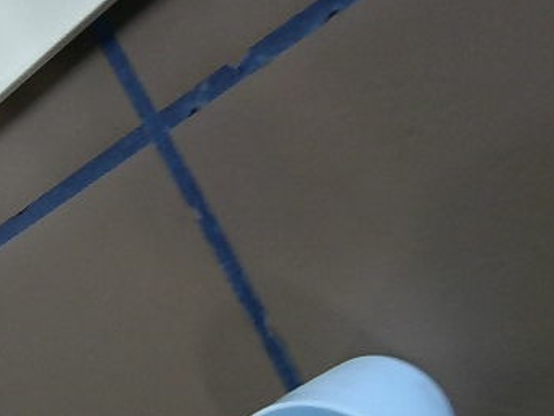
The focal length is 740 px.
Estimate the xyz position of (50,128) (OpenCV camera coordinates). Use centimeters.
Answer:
(-11.3, -4.0, 36.3)

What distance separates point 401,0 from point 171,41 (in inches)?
4.08

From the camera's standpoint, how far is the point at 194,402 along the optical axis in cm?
35.3

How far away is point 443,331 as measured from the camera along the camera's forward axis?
1.003 ft

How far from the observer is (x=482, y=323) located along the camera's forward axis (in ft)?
0.984

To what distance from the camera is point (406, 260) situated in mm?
307

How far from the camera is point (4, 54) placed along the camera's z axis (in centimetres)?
36.5

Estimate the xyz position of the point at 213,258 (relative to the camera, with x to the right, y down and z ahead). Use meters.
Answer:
(-0.029, 0.023, 0.339)

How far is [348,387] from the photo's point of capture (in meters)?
0.260

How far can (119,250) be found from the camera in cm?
35.7

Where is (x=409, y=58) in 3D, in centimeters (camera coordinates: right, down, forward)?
(5.2, -5.8, 29.5)

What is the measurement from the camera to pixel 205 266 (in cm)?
34.1

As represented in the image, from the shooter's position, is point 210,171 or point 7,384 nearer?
point 210,171

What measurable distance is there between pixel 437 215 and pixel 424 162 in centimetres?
2.1

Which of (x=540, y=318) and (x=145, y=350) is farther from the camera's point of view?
(x=145, y=350)

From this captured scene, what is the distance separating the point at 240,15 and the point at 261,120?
0.046 metres

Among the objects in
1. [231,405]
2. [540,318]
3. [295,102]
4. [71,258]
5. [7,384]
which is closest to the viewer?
[540,318]

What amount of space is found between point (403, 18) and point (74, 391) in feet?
0.796

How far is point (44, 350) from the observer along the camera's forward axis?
38.3 cm

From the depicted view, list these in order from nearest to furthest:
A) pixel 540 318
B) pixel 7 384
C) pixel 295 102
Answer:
pixel 540 318 → pixel 295 102 → pixel 7 384

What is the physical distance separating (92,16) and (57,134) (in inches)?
2.49

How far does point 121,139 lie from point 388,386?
16.6cm

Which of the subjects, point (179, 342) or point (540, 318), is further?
point (179, 342)
